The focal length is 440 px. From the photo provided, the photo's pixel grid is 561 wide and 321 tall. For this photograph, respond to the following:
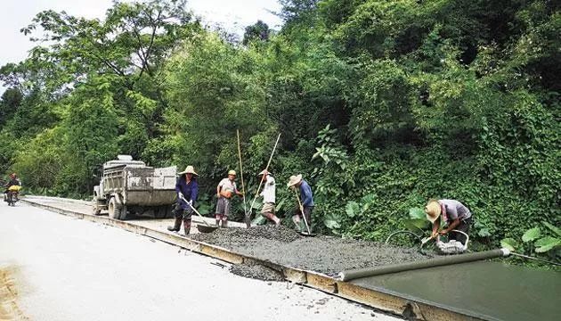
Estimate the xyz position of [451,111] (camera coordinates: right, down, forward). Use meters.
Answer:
(3.48, -0.98, 8.87)

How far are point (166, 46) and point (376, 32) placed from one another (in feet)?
50.3

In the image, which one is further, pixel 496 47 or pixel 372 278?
pixel 496 47

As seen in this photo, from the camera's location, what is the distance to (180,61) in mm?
15742

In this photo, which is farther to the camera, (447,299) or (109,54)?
(109,54)

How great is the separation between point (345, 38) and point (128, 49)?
1438 centimetres

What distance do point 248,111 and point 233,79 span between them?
1013mm

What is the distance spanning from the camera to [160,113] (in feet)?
75.9

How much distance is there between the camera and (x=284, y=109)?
12.8 meters

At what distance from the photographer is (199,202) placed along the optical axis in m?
15.0

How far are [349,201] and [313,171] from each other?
1.60 meters

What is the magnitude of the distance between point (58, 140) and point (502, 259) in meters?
26.9

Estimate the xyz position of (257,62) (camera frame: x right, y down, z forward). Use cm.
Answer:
(-71, -307, 1376)

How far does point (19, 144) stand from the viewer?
39.4 metres

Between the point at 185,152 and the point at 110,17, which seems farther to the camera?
the point at 110,17

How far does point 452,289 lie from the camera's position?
5242 millimetres

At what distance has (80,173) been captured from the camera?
1037 inches

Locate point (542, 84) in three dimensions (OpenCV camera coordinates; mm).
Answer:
(5773, -1676, 9625)

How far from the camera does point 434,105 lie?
8.85 m

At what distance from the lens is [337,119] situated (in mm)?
12086

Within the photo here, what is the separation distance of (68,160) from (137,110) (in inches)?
313

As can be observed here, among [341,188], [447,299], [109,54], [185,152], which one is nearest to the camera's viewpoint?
[447,299]

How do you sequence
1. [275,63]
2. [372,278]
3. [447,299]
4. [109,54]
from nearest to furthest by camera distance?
[447,299] < [372,278] < [275,63] < [109,54]
